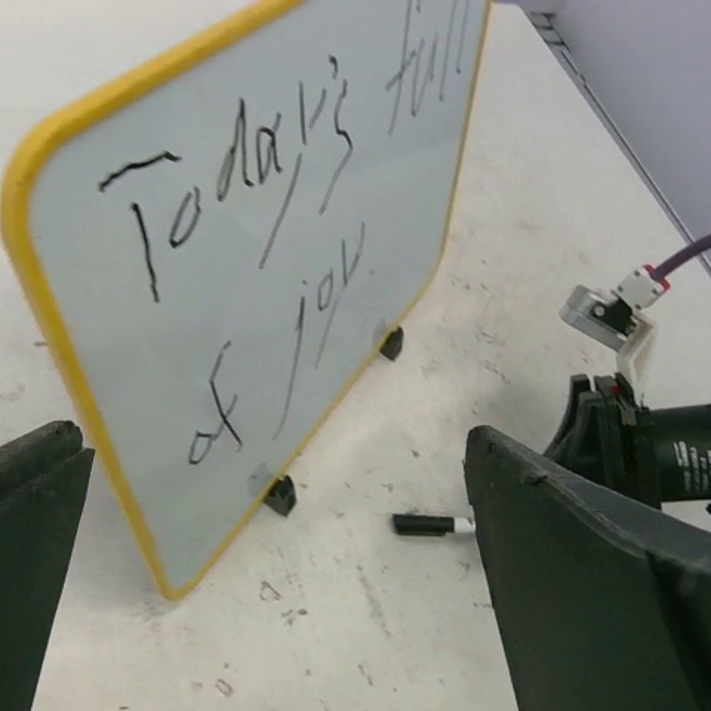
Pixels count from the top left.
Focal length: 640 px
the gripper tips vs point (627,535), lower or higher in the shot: higher
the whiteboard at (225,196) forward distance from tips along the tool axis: 11.4 centimetres
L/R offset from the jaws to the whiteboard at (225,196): left 2.1 centimetres
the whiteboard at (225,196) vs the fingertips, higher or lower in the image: higher
